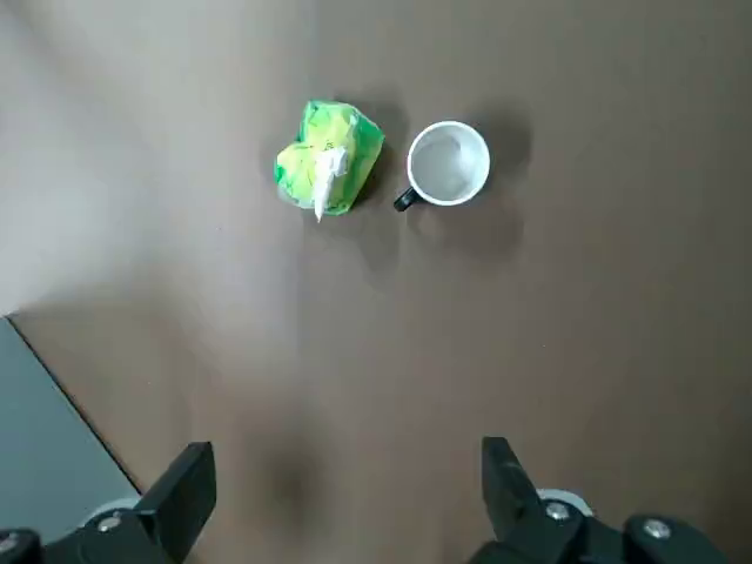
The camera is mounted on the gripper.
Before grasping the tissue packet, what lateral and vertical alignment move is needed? Left: 57 mm; up: 141 mm
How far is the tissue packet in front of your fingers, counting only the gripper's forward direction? 389 mm
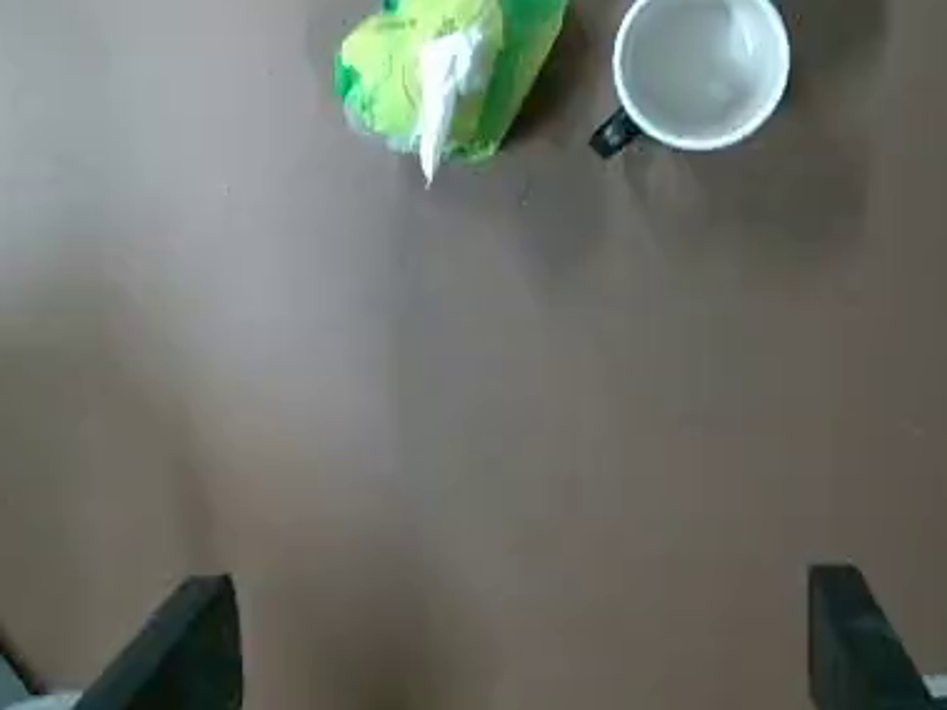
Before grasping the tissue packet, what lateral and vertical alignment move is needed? Left: 74 mm; up: 101 mm
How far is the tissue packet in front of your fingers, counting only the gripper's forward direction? 384 mm
